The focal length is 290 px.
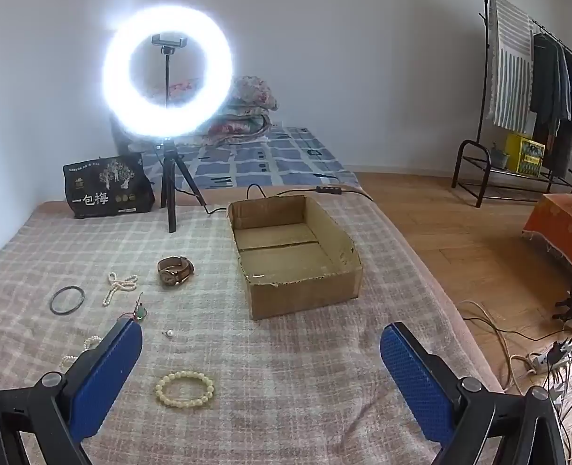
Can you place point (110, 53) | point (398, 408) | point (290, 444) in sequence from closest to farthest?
point (290, 444) → point (398, 408) → point (110, 53)

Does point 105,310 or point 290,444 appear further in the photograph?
point 105,310

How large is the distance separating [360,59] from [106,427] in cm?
203.5

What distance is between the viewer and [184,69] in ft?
4.898

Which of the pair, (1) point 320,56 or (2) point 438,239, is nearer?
(2) point 438,239

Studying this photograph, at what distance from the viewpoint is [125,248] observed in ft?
1.712

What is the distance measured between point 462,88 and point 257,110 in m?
1.640

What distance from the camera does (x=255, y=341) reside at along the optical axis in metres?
0.355

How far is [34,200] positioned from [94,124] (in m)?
0.498

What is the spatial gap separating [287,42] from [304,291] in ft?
5.495

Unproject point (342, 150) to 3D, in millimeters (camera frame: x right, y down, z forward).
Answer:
(391, -562, 1909)

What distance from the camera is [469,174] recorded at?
2001 mm

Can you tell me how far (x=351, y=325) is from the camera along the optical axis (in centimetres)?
38.3

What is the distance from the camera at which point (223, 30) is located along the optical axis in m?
1.414

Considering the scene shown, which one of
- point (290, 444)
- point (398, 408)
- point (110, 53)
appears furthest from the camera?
point (110, 53)

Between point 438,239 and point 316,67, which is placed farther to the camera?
point 316,67

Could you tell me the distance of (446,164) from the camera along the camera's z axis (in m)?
2.016

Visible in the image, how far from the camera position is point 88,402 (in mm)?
55

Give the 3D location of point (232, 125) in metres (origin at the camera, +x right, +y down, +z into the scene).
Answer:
(-0.243, -0.505, 1.278)

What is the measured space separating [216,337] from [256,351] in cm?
5.7

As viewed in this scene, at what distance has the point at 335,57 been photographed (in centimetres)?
157.4

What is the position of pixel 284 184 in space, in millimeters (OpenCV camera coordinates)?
(-4, -145, 869)

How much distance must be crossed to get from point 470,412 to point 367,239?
20.80 inches
